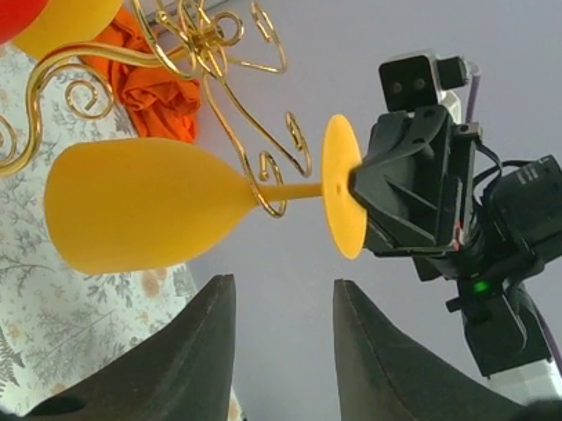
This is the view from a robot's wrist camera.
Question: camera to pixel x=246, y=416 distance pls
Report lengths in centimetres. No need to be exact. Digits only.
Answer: 101

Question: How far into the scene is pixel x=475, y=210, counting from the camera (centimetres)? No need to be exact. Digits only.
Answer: 44

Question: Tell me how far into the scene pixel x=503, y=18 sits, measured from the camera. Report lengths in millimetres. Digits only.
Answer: 823

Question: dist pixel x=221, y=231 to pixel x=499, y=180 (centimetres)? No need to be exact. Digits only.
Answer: 23

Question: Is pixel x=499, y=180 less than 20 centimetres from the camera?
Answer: nope

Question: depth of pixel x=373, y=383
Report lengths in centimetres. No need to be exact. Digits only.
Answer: 8

